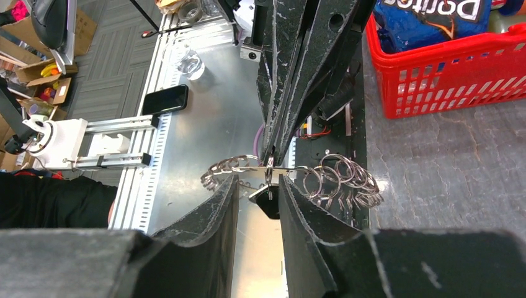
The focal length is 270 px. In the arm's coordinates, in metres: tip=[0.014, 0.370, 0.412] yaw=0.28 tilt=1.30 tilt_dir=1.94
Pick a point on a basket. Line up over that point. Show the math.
Basket: pixel (464, 72)
Where the gripper would land: (264, 186)
Offset right in the image ≈ 0.221 m
Offset up in the image ≈ 0.194 m
Image right, in the arm's axes = (cos(yaw), sin(yaw)) = (cos(0.28), sin(0.28)) = (0.961, 0.276)
Image up, in the arm's axes = (-sin(yaw), cos(yaw)) = (-0.276, 0.961)
Move = offset right * image right + offset up * image up = 0.221 * (0.961, 0.276) + 0.194 * (-0.276, 0.961) = (0.159, 0.247) m
Goal = tip + move = (0.014, 0.370) + (0.159, 0.247) = (0.173, 0.617) m
Length of the move = sqrt(0.159^2 + 0.247^2) = 0.294 m
Lined up before moving (within 0.02 m)? 0.294 >= 0.02, so no
